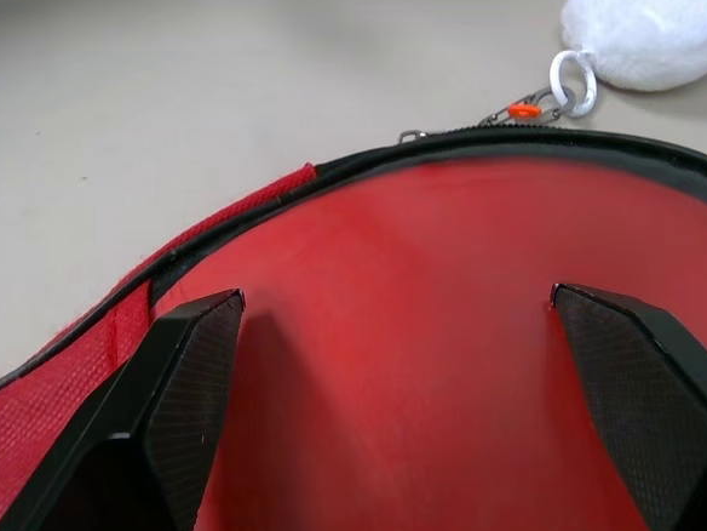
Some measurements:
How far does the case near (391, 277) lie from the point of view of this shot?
roughly 4.3 inches
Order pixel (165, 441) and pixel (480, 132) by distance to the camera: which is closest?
pixel (165, 441)
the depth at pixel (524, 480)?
roughly 3.3 inches
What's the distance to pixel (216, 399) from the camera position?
roughly 3.3 inches
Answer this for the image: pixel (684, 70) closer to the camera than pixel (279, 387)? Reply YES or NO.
NO
